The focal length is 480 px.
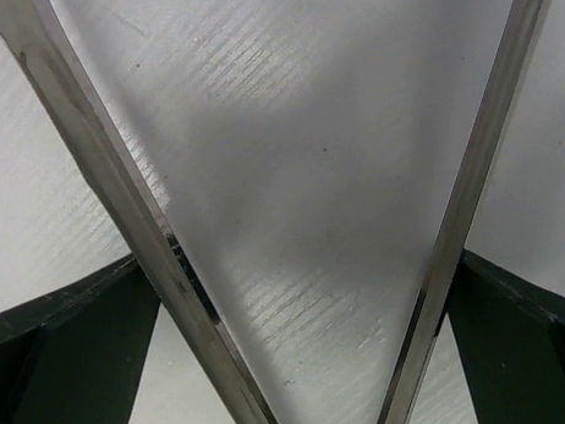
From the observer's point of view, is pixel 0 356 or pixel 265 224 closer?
pixel 0 356

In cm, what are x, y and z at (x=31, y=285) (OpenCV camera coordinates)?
(-8.1, 2.4, 15.9)

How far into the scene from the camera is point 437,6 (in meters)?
0.12

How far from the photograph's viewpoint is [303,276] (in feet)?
0.50

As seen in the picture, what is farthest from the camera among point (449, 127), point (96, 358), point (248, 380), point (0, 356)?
point (248, 380)

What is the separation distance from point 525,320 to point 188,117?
99 millimetres

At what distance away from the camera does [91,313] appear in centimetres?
10.6

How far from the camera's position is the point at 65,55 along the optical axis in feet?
0.44

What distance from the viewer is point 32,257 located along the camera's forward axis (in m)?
0.16

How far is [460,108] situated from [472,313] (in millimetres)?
56

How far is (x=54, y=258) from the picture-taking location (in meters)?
0.16

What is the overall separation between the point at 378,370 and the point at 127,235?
9.4 centimetres

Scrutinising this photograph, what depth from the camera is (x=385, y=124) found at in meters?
0.14

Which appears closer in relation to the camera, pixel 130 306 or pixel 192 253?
pixel 130 306

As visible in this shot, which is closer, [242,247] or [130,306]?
[130,306]

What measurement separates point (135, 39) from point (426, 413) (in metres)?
0.15

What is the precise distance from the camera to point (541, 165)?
13.7 centimetres

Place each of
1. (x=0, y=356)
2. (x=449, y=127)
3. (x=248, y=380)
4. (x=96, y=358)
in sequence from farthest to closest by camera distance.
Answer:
(x=248, y=380)
(x=449, y=127)
(x=96, y=358)
(x=0, y=356)

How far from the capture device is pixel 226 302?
158mm

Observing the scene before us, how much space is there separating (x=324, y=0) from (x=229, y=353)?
0.11 meters

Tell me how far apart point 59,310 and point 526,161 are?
127 millimetres

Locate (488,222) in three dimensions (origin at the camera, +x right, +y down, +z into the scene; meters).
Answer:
(0.063, 0.003, 0.144)

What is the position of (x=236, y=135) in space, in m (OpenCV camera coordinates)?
(-0.013, -0.022, 0.139)
